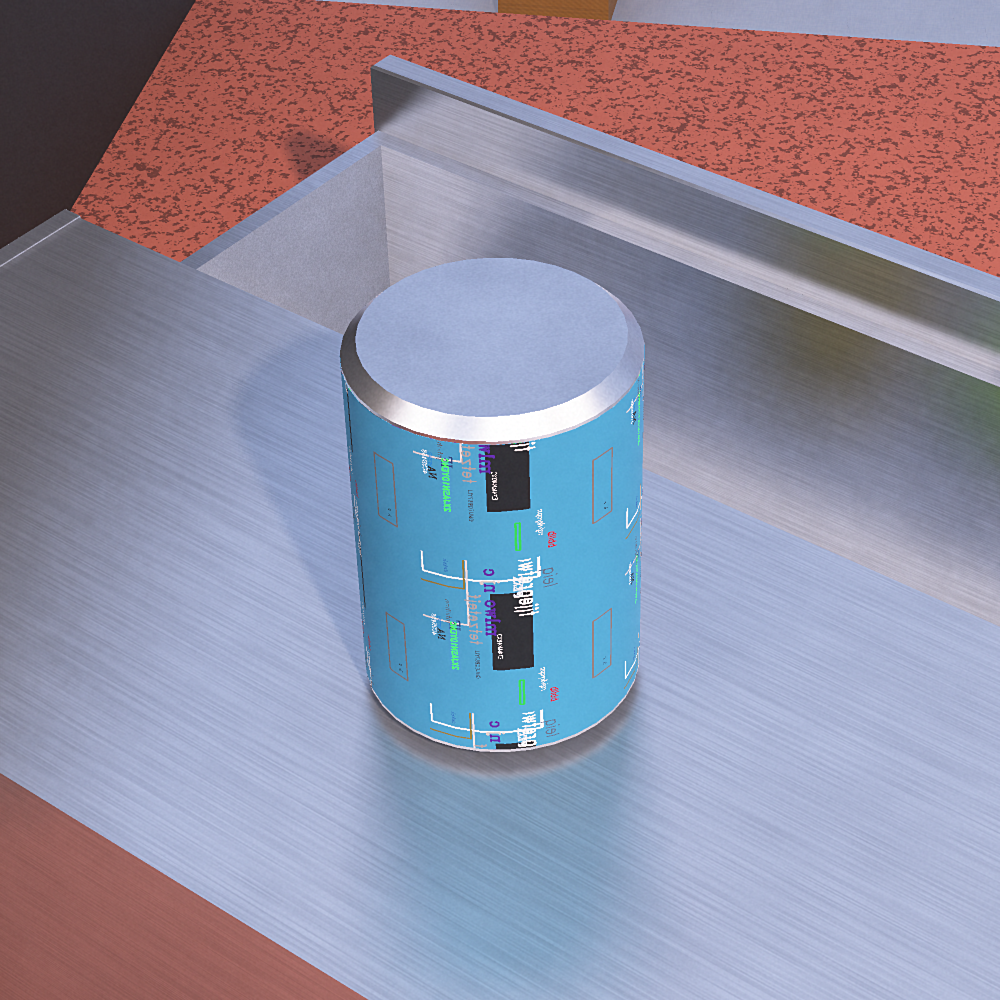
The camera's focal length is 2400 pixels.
<question>How far is the can at (497, 500) from me, looking through this camera?</question>
<answer>The estimated depth of the can at (497, 500) from the camera is 0.565 m.</answer>
<question>Depth comparison between the surface at (975, 280) and the surface at (890, 192): which is farther?</question>
<answer>Comparing the surface at (975, 280) with the surface at (890, 192), the object at greater depth is the surface at (890, 192).</answer>
<question>Which is closer: the surface at (204, 81), the surface at (703, 171)?</question>
<answer>Between the surface at (204, 81) and the surface at (703, 171), the one that comes first in depth is the surface at (703, 171).</answer>
<question>I want to know how far the surface at (247, 262) is from the camera.</question>
<answer>The distance between the lens and the surface at (247, 262) is 0.891 m.</answer>
<question>Give me the range from the camera to the surface at (660, 147).</question>
<answer>Relative to the camera, the surface at (660, 147) sits at a depth of 1.168 m.</answer>
